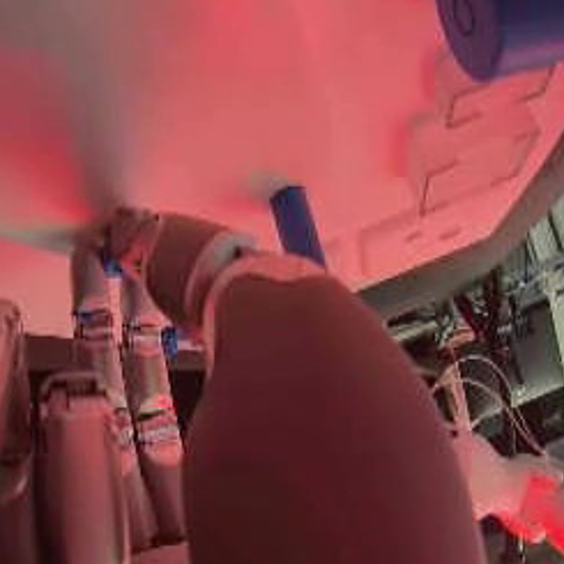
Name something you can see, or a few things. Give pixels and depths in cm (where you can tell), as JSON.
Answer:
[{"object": "peg", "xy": [295, 222], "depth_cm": 13.0}, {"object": "big cylinder", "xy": [523, 5]}]

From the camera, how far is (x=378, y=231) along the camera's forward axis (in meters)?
0.225

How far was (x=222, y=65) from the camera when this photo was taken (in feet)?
0.279

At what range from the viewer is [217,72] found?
8.6cm

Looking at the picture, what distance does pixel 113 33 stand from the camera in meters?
0.062

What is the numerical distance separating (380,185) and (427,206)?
0.088 ft

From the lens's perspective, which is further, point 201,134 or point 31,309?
point 31,309

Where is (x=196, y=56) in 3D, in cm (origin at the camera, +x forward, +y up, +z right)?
(7.9, 5.2, -2.1)

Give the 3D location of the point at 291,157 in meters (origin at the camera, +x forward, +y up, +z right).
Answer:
(0.132, 0.042, 0.005)

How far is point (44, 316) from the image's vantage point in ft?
0.531

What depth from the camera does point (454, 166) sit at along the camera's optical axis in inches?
5.58

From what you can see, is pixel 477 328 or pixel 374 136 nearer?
pixel 374 136

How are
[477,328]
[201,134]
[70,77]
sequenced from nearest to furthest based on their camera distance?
1. [70,77]
2. [201,134]
3. [477,328]

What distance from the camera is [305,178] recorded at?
14.8 cm

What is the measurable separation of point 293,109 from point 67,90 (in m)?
0.074

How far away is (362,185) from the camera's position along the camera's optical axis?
17.0 centimetres

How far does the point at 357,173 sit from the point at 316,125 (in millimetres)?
47
